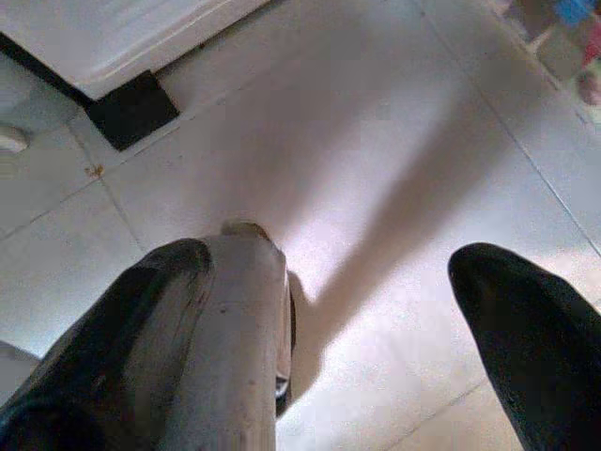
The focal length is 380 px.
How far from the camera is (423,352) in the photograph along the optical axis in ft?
1.91

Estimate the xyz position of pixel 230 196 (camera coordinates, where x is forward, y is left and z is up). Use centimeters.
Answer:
(58.0, 10.7, 3.6)

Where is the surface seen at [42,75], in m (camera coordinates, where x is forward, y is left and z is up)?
(0.443, 0.300, 0.169)

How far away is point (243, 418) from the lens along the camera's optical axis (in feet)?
0.32

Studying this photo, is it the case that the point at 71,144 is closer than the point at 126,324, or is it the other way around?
the point at 126,324

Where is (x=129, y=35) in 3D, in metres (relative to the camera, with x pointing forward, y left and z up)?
(0.449, 0.203, 0.219)

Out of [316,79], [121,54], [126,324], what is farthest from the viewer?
[316,79]

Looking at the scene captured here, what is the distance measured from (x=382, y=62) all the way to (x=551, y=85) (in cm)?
26.2

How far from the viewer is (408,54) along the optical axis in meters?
0.57

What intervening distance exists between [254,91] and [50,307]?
45.7 cm

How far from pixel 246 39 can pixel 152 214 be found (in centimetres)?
30.0

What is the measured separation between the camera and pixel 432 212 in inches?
22.89

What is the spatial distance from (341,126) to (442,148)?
15.8 centimetres

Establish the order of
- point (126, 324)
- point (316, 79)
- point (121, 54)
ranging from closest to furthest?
point (126, 324)
point (121, 54)
point (316, 79)

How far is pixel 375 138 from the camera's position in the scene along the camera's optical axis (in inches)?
22.68

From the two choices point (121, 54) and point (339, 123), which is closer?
point (121, 54)

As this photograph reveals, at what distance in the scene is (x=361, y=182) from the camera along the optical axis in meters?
0.58

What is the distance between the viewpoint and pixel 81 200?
601 millimetres

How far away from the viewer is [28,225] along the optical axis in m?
0.60

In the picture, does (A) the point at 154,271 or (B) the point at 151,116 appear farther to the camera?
(B) the point at 151,116

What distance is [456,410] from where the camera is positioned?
1.894ft

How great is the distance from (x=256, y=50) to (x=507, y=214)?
454mm

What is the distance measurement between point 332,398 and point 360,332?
0.371ft
